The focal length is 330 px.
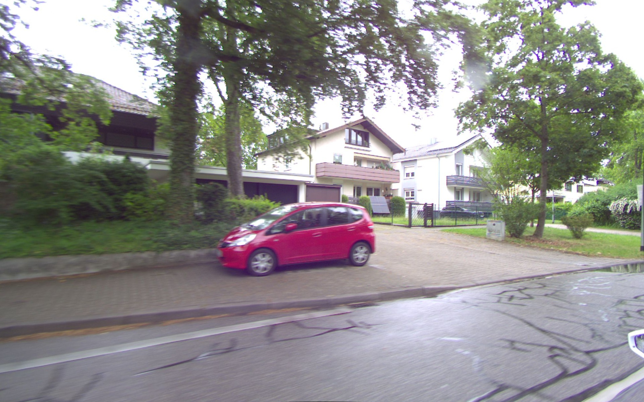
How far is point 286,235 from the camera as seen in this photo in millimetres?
7279

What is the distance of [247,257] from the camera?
690 centimetres

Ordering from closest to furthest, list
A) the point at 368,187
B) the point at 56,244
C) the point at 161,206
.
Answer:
the point at 56,244 < the point at 161,206 < the point at 368,187

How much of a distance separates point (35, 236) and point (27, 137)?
9.59m

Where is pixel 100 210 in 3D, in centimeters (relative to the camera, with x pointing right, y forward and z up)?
(-628, 928, -20)

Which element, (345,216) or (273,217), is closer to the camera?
(273,217)

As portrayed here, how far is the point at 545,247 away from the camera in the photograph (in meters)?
13.1

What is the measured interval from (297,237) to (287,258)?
1.66 ft

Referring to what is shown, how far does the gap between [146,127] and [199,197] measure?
515 inches

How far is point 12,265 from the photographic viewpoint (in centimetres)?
651

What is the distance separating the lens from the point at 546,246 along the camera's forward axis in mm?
13204

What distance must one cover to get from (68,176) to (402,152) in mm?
39847

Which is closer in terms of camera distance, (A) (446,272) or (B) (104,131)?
(A) (446,272)

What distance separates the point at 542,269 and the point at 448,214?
12.9 meters

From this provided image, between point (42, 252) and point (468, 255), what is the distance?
10866mm

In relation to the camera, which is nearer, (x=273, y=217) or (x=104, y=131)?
(x=273, y=217)

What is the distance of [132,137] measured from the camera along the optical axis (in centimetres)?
2102

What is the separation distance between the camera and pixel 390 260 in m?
8.88

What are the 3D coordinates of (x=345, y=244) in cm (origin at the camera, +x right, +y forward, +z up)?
(52, 794, -96)

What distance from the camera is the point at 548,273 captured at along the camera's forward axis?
826 centimetres

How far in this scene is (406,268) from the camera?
26.2ft

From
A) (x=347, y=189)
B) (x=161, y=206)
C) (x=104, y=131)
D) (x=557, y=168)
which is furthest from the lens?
(x=347, y=189)

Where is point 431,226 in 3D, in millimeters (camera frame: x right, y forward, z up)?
(5994, 18503, -1236)
